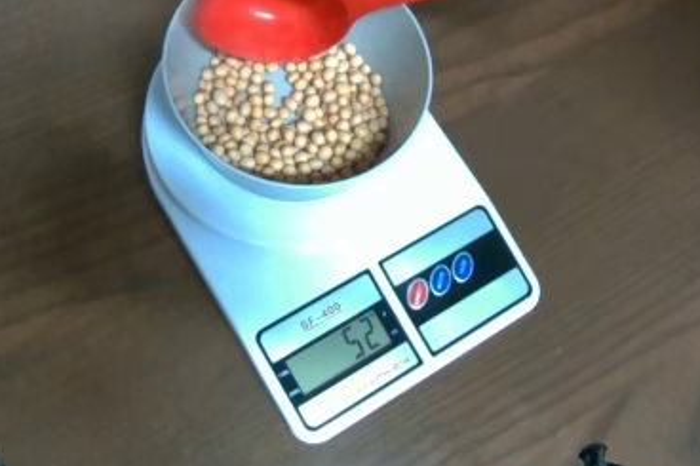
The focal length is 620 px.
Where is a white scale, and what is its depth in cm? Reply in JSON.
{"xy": [368, 278], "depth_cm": 31.3}
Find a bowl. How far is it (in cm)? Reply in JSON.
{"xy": [385, 37], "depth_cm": 30.0}
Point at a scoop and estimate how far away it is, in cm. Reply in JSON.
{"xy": [280, 2], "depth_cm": 25.8}
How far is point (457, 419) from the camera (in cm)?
31.9
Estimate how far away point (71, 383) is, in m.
0.305
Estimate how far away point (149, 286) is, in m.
0.322
